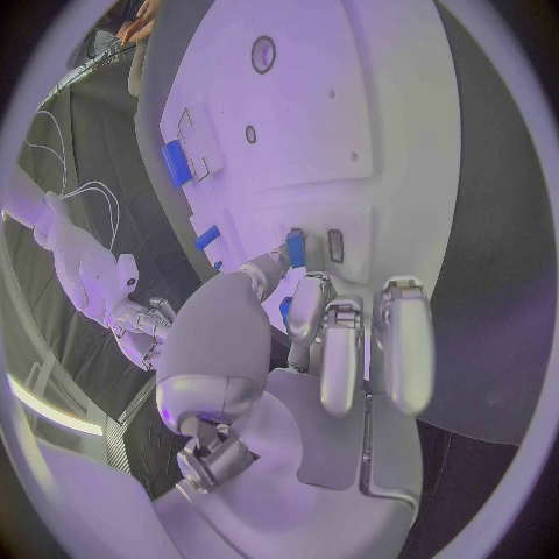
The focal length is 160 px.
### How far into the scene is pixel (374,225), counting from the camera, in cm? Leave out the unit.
9.4

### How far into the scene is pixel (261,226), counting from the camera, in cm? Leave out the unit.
16.7

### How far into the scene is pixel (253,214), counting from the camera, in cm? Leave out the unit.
16.6

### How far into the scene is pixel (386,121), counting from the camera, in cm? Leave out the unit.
5.7

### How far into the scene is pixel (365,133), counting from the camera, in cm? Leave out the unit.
6.4

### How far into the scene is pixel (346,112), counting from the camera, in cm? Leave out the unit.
6.3

